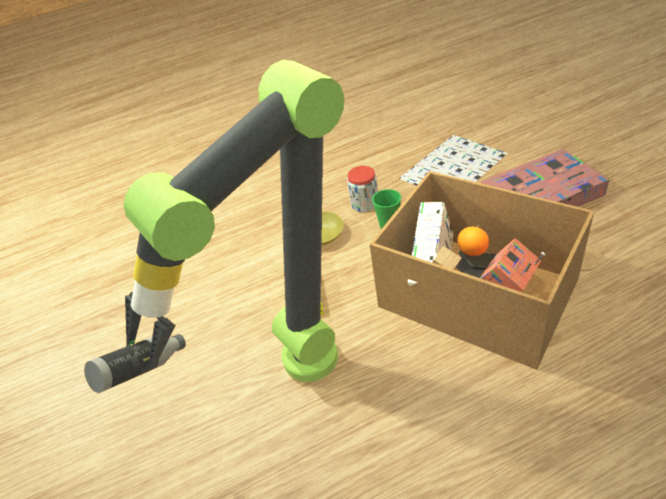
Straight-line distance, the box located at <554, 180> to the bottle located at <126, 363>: 1.23 m.
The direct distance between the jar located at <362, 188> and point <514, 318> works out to 0.63 m.
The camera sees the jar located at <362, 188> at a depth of 1.58 m.
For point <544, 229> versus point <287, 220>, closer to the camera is point <287, 220>.
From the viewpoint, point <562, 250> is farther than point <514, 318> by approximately 0.19 m.
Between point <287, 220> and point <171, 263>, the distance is 0.25 m.
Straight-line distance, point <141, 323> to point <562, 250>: 1.09 m.
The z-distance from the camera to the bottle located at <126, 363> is 0.91 m.
